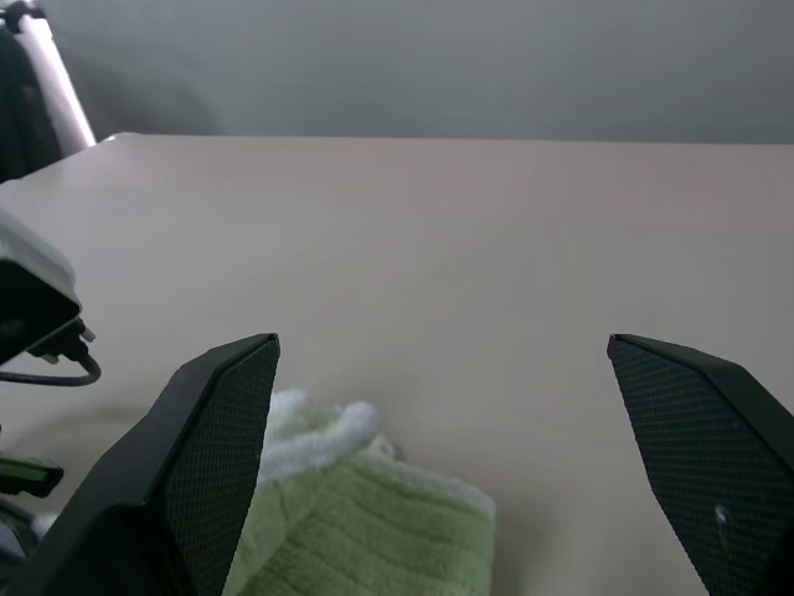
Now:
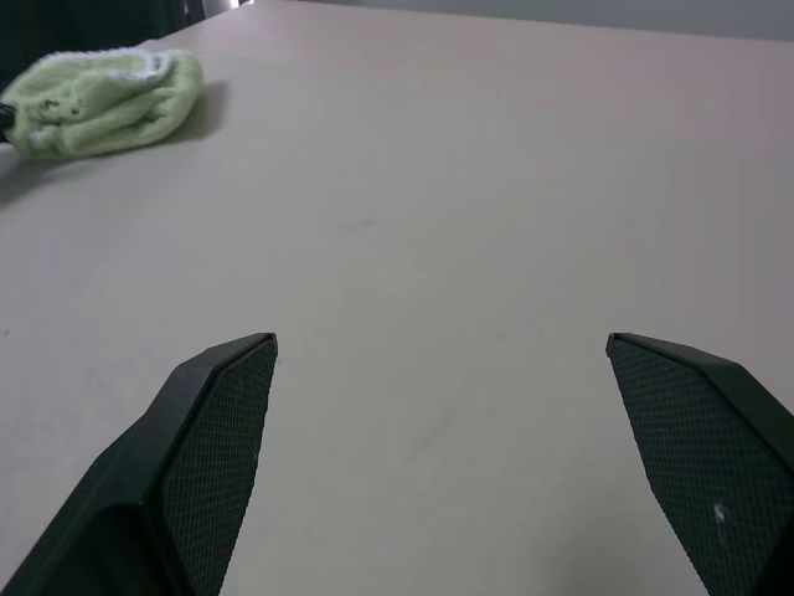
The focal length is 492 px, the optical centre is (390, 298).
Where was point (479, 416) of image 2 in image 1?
[356, 432]
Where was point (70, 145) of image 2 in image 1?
out of view
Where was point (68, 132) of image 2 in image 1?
out of view
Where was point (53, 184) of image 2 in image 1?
out of view
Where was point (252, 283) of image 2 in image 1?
[154, 384]
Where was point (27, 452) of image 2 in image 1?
out of view
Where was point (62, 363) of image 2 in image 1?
out of view
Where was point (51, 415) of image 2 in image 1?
out of view
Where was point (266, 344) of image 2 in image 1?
on the gripper
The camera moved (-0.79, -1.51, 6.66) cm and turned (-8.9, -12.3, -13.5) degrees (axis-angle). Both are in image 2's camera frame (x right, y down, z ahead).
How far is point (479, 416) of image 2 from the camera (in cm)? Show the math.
Match in image 1: (356, 432)
Lens distortion: small
Corrected for the turn = (356, 432) rotated by (8.9, 12.3, 13.5) degrees = (440, 354)
Parallax in y = 354 - 416 = -62 px
Pixels from centre = 354 - 298 = 56 px
Depth = (focal length · move down - pixels from centre · move ahead) / parallax = (492 · (-1.51) - 56 · 6.66) / (-62) = (-742.92 - 372.96) / (-62) = -1115.88 / (-62) = 18.0 cm
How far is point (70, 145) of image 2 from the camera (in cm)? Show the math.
Match in image 1: out of view, so can't triangulate
Depth by eye ≈ 38.2 cm
